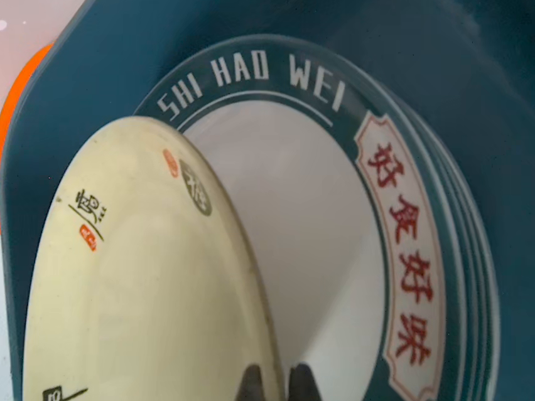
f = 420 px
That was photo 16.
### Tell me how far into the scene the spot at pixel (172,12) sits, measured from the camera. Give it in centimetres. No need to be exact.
21cm

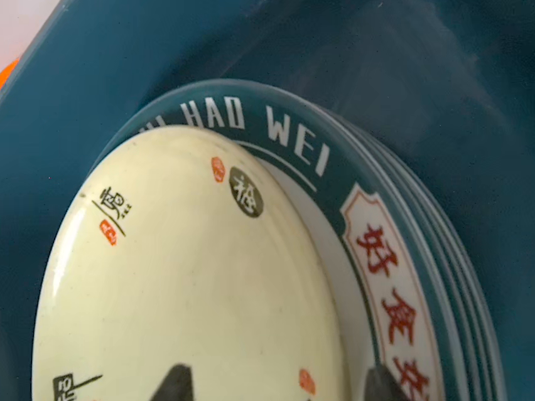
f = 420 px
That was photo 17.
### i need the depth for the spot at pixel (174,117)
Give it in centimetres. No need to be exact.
17cm

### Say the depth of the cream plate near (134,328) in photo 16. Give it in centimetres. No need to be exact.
16cm

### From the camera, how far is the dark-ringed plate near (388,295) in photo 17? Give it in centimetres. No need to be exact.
11cm

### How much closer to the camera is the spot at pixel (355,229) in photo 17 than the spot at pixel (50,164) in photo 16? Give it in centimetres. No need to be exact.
12cm

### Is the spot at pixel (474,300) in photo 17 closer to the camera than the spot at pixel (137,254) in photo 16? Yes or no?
Yes

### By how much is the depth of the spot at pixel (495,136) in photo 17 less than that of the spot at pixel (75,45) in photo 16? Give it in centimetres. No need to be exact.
7cm

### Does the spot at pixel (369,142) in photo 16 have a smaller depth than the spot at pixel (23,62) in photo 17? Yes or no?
Yes

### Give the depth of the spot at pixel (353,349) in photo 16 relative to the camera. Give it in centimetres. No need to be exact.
14cm

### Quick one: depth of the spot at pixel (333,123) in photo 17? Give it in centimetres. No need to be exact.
12cm

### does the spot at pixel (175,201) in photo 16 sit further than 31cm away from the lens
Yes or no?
No

